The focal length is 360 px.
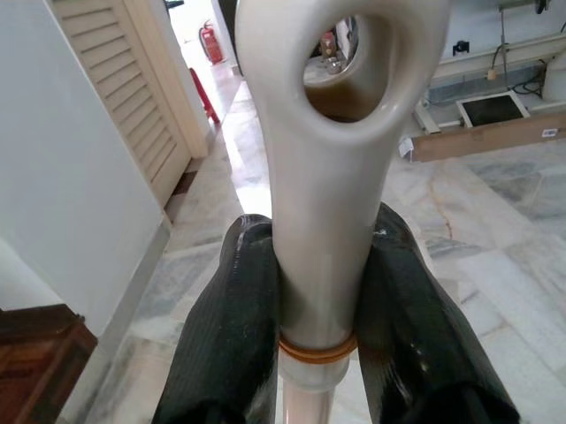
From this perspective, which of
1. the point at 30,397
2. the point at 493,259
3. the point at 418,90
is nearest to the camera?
the point at 418,90

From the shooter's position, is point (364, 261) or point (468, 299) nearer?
point (364, 261)

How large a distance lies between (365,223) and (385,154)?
13 millimetres

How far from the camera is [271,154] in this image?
2.55 inches

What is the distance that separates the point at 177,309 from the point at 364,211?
1209 millimetres

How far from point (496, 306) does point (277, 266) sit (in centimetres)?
102.3

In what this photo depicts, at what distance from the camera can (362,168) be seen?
0.062 metres

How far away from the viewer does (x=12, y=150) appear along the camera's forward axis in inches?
34.20

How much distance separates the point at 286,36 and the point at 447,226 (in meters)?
1.237

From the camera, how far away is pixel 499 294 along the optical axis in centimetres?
94.1

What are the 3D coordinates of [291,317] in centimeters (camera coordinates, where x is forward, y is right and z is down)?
(7.9, 0.1, 2.3)

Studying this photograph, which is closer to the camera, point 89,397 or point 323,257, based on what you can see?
point 323,257

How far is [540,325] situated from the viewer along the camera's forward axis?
2.810ft

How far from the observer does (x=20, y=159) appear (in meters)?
0.884

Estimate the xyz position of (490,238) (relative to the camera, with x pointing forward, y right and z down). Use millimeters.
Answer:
(1094, 620, 85)

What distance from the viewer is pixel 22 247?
852 mm

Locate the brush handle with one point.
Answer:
[322, 177]

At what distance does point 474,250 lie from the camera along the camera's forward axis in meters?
1.074
